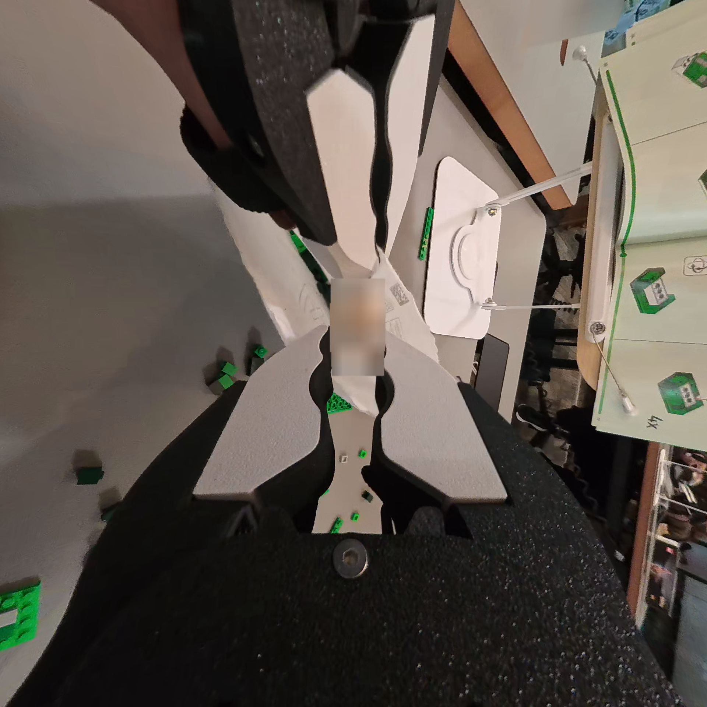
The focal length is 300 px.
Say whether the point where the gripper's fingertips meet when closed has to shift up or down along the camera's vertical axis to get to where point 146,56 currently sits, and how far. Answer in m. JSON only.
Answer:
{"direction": "up", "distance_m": 0.177}

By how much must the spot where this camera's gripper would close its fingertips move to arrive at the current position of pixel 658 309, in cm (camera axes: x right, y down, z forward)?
(27.4, -2.9, 12.4)

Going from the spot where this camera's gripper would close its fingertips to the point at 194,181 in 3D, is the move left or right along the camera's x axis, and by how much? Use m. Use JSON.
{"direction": "left", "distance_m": 0.112}

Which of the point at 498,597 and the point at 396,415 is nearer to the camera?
the point at 498,597

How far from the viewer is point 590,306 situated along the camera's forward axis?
29.1 cm

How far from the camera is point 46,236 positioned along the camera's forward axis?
167 millimetres

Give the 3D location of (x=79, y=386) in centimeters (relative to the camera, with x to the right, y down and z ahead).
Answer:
(-16.7, 2.0, 18.1)

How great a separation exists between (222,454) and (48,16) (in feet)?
0.86

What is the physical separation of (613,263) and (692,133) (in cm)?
10.1

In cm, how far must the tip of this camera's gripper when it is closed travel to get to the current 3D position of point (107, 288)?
16.2

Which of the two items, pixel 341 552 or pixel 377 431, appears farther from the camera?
pixel 377 431

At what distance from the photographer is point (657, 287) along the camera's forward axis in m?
0.26

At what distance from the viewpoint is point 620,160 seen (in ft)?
0.88

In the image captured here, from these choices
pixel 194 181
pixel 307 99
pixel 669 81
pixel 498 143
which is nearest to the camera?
pixel 307 99

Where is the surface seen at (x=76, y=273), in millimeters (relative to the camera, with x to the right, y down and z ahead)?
(-164, -47, 176)

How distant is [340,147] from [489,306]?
0.40 meters

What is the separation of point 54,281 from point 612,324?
0.44m

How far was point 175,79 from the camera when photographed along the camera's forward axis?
0.07 metres

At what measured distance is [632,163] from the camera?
240 mm

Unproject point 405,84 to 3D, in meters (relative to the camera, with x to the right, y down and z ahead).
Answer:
(0.016, -0.082, 0.091)

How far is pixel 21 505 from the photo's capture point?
170 millimetres

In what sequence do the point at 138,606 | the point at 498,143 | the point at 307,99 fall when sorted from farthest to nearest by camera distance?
1. the point at 498,143
2. the point at 307,99
3. the point at 138,606

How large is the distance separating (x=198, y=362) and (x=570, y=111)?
0.69 m

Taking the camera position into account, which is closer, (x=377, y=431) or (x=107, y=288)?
(x=377, y=431)

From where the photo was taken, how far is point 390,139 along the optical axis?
3.84 inches

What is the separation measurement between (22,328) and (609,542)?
1.81 meters

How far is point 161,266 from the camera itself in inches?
7.94
